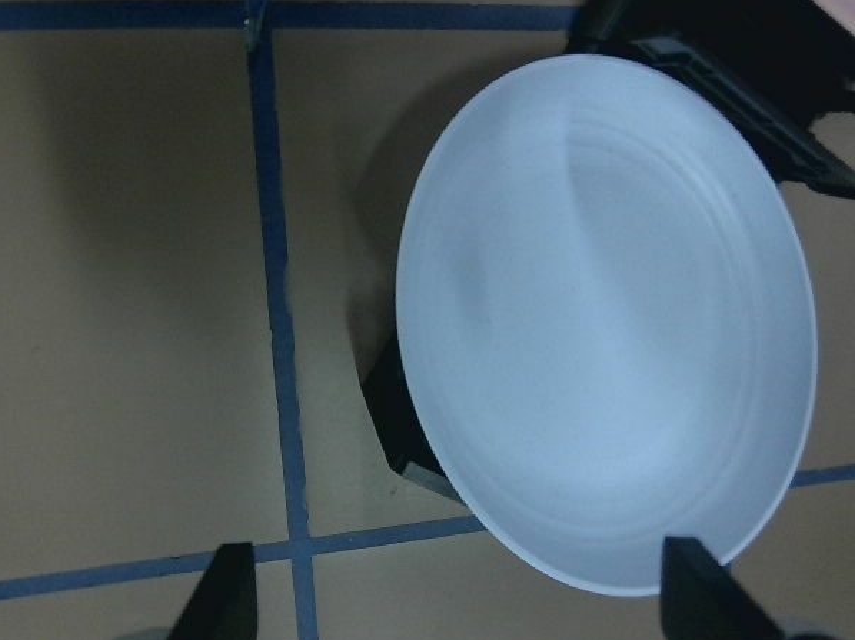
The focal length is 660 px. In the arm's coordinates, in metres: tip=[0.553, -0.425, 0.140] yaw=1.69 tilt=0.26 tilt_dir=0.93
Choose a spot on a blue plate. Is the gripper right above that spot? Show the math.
Blue plate: at (612, 347)
Spot straight below the gripper: (367, 358)
Offset right in the image ≈ 0.110 m
Offset up in the image ≈ 0.003 m
Image right, in the arm's axes = (cos(yaw), sin(yaw)) = (cos(1.69), sin(1.69)) = (-0.119, 0.993)
Image up, in the arm's axes = (-sin(yaw), cos(yaw)) = (-0.993, -0.119)
Move = offset right · image right + offset up · image up = 0.110 · (-0.119, 0.993) + 0.003 · (-0.993, -0.119) = (-0.016, 0.109) m
Target = tip + move = (0.553, -0.425) + (-0.016, 0.109) = (0.537, -0.316) m
Length of the move = √((-0.016)² + 0.109²) = 0.110 m
Lined up (within 0.02 m)? 0.110 ≥ 0.02, so no
